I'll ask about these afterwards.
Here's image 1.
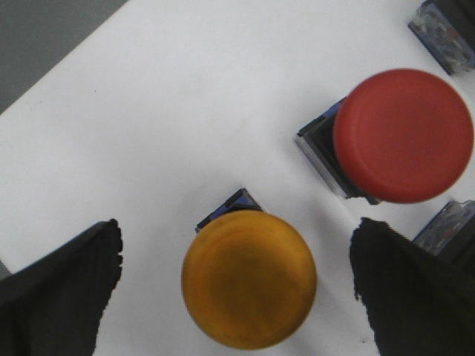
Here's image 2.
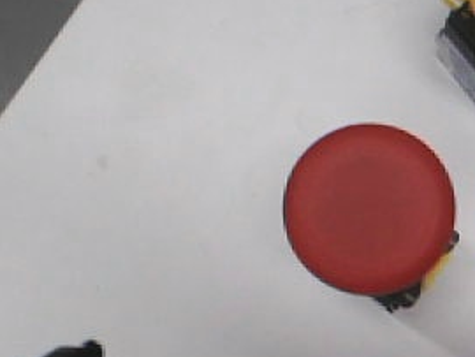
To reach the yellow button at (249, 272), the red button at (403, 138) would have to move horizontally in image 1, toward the left.
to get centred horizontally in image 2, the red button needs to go left.
